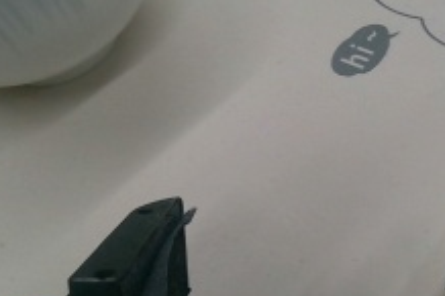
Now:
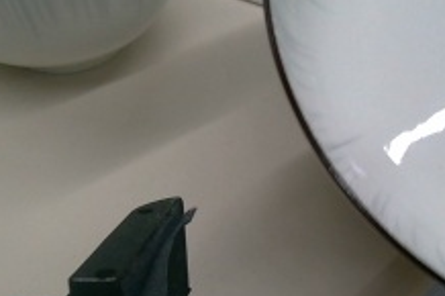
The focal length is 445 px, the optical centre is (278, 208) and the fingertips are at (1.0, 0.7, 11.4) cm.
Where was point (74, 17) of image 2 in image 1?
[47, 18]
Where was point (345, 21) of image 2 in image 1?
out of view
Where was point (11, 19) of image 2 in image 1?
out of view
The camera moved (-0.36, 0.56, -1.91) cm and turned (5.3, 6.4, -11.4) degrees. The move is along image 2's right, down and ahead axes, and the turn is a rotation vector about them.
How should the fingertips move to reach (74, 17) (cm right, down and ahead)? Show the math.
Same point in image 1: (47, 18)
Lens distortion: small
Corrected for the turn = (47, 18) rotated by (-5.3, -6.4, 11.4) degrees = (31, 8)
Disparity in x = 31 − 74 = -43 px
Pixels from centre = 31 − 278 = -247 px
Depth = (focal length × move right − pixels from centre × move ahead) / disparity = (445 × (-0.36) − (-247) × (-1.91)) / (-43) = (-160.2 − 471.77) / (-43) = -631.97 / (-43) = 14.7 cm
Right of the camera = (x − centre x) × depth / focal length = (74 − 278) × 14.7 / 445 = -6.7 cm
Down from the camera = (y − centre y) × depth / focal length = (17 − 208) × 14.7 / 445 = -6.3 cm
Offset = (right, down, depth) − fingertips = (-6.7, -6.3, 14.7) − (1.0, 0.7, 11.4) = (-7.7, -7.0, 3.3) cm
Would closing now pinch that exact spot? no
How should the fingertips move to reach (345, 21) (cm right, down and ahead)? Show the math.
Same point in image 1: out of view, so can't triangulate
Depth ≈ 14.7 cm
Right of the camera = (x − centre x) × depth / focal length = (345 − 278) × 14.7 / 445 = 2.2 cm
Down from the camera = (y − centre y) × depth / focal length = (21 − 208) × 14.7 / 445 = -6.2 cm
Offset = (right, down, depth) − fingertips = (2.2, -6.2, 14.7) − (1.0, 0.7, 11.4) = (1.2, -6.9, 3.3) cm
Would closing now pinch that exact spot? no
